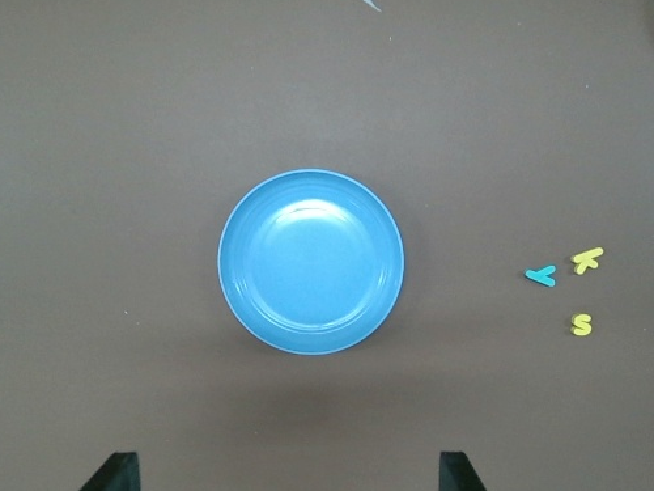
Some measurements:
Distance, the surface at <419, 68> to the surface at <623, 331>, in centimetres? A rough figure will do. Answer in JSON.
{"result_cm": 37}

does the camera sit more than 90 cm from the surface at <348, 373>
Answer in JSON.
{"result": false}

camera to the surface at <419, 68> distance pls
I need it in centimetres. A rough figure will do. Answer in JSON.
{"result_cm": 55}

I want to know how far the surface at <407, 235> is from the surface at <348, 373>. I need it in centimetres. A rough figure will do. Answer in JSON.
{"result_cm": 17}

What's the 3D distance the surface at <602, 335> to the surface at <92, 364>, in centimetres? A rough figure will do. Answer in JSON.
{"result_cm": 58}

Give the depth of the surface at <92, 364> relative to the camera. I need it in centimetres. A rough figure will do. Answer in JSON.
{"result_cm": 57}

